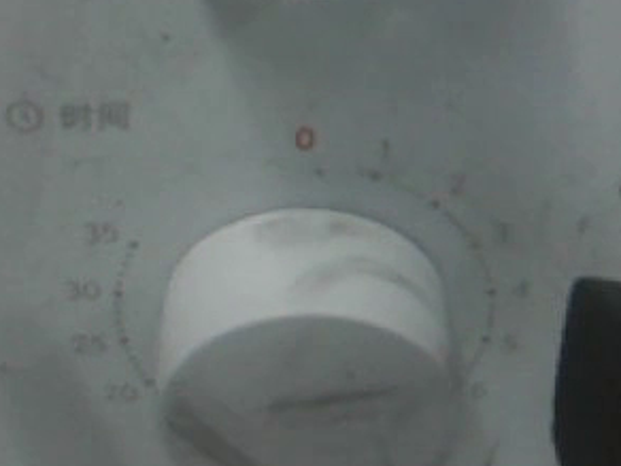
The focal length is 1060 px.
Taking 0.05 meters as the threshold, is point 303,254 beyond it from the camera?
yes
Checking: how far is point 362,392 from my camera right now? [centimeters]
about 12.7 centimeters
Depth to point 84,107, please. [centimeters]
about 12.0 centimeters
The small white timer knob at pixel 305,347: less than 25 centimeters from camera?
yes
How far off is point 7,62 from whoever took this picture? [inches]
about 4.6 inches
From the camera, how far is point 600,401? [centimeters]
about 11.4 centimeters
